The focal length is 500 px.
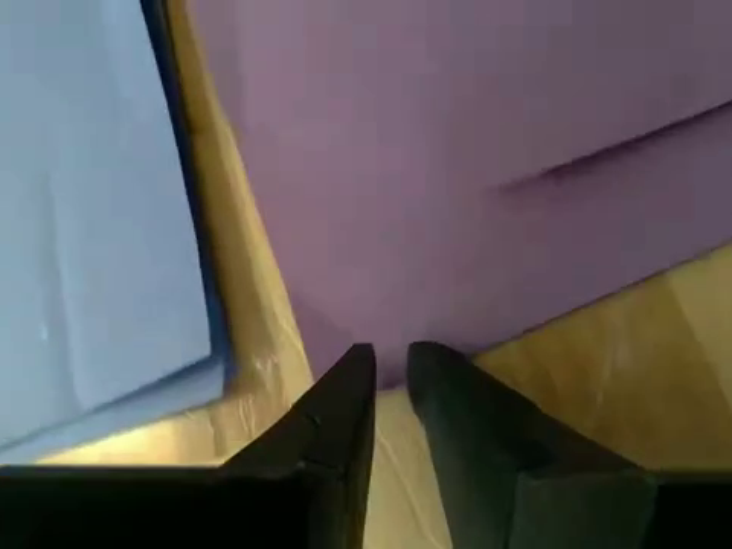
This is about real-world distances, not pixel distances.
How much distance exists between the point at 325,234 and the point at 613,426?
7.4 centimetres

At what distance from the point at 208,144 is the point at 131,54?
5.2cm

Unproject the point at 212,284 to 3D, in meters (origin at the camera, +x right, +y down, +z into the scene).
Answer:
(-0.044, 0.003, 0.140)

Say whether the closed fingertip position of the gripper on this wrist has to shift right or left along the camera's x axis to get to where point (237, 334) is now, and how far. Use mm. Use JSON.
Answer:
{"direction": "left", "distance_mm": 43}

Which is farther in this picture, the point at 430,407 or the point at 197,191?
the point at 197,191

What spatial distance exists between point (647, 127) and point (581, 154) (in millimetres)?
12

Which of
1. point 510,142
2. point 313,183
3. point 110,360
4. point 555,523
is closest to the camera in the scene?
point 555,523

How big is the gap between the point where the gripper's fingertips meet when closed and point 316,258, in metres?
0.034

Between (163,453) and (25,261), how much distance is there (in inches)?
4.20

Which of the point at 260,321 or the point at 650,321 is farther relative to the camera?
the point at 260,321

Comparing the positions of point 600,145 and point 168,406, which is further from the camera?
point 168,406

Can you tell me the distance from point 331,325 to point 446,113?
5.5cm

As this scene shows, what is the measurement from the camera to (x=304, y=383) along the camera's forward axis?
12.2 centimetres

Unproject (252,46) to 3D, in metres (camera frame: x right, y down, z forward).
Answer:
(-0.033, -0.066, 0.142)

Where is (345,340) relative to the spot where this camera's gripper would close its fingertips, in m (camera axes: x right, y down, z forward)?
(-0.013, -0.004, 0.007)

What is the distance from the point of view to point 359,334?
0.377ft

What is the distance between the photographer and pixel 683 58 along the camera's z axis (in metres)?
0.088

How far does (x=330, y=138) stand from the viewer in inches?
4.93

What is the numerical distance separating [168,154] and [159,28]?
45 millimetres

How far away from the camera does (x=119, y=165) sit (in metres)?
0.166

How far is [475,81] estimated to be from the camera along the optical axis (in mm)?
107

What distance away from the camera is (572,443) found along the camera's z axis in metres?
0.063

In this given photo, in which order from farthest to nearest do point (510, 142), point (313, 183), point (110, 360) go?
point (110, 360) > point (313, 183) > point (510, 142)

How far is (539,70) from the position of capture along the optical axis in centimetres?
10.0

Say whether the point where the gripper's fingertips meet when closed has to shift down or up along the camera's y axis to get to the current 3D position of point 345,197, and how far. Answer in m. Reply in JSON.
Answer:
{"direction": "up", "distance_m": 0.039}

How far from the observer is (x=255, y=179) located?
0.447 feet

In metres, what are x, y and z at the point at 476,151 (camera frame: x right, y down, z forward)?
(0.023, -0.026, 0.105)
